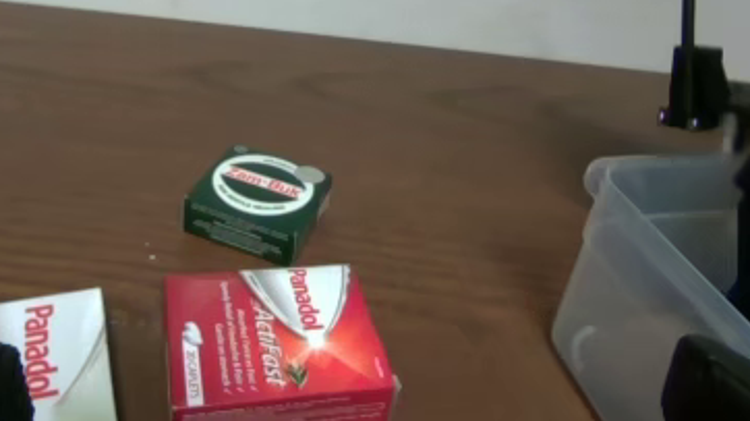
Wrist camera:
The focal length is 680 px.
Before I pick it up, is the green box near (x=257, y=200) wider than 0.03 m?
Yes

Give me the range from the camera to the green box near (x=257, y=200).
Roughly 0.360 m

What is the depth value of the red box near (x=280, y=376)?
Roughly 0.261 m

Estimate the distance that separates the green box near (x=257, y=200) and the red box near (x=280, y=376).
Roughly 0.117 m

